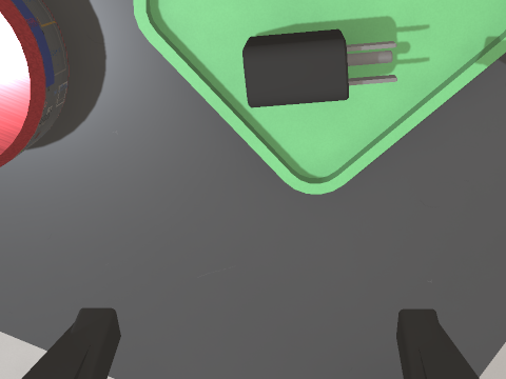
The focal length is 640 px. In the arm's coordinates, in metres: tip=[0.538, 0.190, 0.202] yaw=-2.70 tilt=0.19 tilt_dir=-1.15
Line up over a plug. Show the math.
Plug: pixel (307, 67)
Where the gripper would land: (281, 98)
Offset right in the image ≈ 0.010 m
Offset up in the image ≈ 0.019 m
Image right, in the arm's axes = (cos(yaw), sin(yaw)) = (cos(-2.70), sin(-2.70)) = (-0.904, -0.427)
Image up, in the arm's axes = (-sin(yaw), cos(yaw)) = (0.427, -0.904)
Move = offset right × image right + offset up × image up = 0.010 × (-0.904, -0.427) + 0.019 × (0.427, -0.904) = (-0.001, -0.021) m
Goal = tip + move = (0.538, 0.190) + (-0.001, -0.021) = (0.537, 0.169) m
Length of the move = √((-0.001)² + (-0.021)²) = 0.021 m
Lined up to begin with (within 0.02 m)? 0.021 ≥ 0.02, so no
